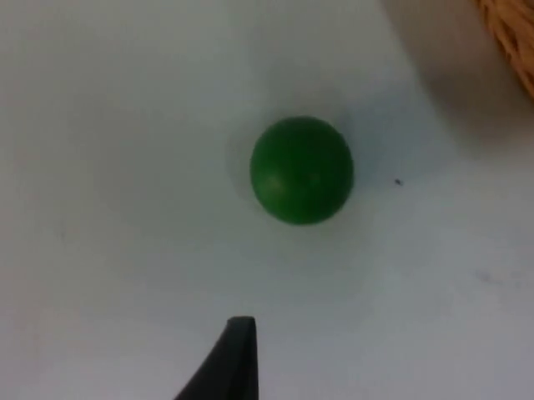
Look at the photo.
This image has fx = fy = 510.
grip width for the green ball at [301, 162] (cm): 4
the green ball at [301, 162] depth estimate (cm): 20
